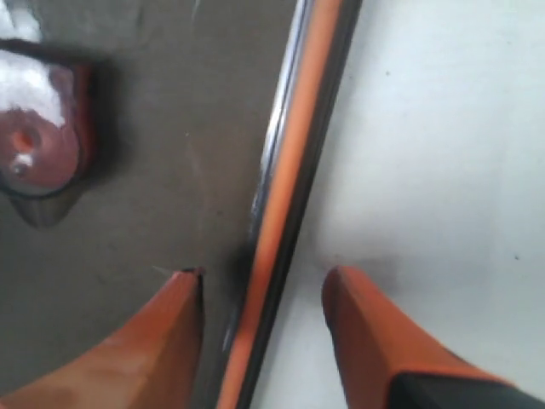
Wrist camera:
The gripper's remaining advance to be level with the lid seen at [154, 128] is 0.02 metres.
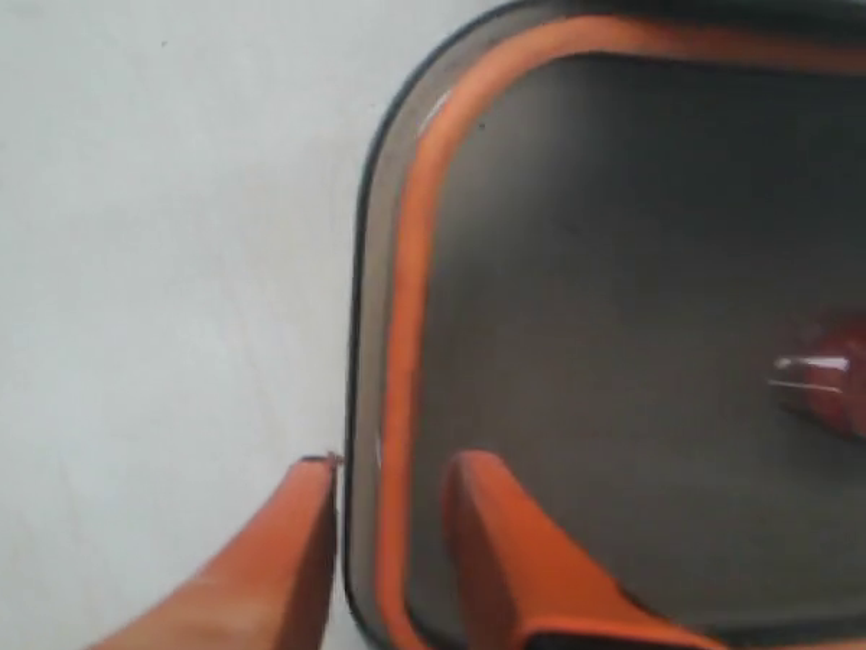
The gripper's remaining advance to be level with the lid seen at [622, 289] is 0.07 metres.
